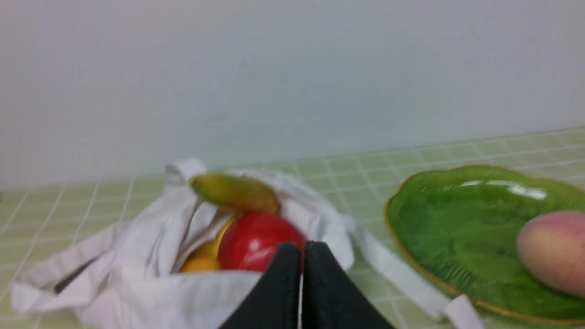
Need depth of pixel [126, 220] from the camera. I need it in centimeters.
around 49.6 cm

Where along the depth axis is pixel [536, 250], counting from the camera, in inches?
around 14.5 in

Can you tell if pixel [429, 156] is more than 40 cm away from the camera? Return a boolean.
true

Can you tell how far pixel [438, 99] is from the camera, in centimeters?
around 60.2 cm

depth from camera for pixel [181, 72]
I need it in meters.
around 0.498 m

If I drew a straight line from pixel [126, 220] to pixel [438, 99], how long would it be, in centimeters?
around 45.3 cm

